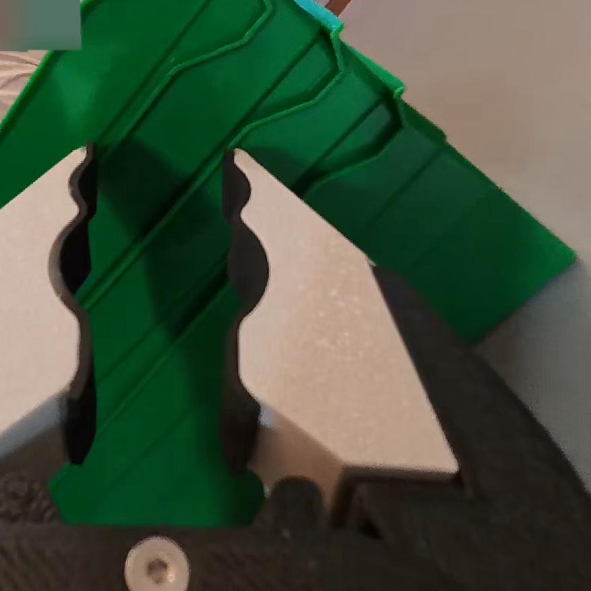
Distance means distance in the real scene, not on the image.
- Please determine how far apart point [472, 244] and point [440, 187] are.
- My estimate is 2.7 cm.
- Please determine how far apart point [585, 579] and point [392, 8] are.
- My estimate is 41.1 cm.
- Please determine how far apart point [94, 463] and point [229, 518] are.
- My estimate is 7.0 cm.
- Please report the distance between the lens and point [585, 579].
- It's 6.8 cm away.
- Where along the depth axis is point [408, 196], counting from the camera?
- It's 17.8 cm away.
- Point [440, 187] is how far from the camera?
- About 17.9 cm from the camera.
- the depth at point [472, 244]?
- 19.8 cm from the camera.
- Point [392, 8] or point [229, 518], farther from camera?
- Looks like point [392, 8].
